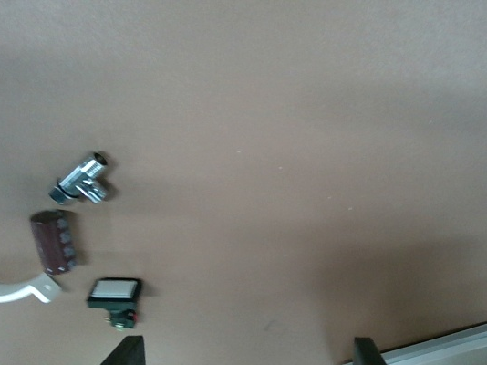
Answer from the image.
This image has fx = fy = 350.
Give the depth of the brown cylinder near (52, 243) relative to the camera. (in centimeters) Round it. Estimated at 34 cm.
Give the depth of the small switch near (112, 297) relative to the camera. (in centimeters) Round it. Estimated at 37 cm.
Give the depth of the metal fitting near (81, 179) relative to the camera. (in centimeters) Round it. Estimated at 32 cm.
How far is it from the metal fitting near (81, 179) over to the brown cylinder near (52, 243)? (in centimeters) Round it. Straight line: 8 cm.
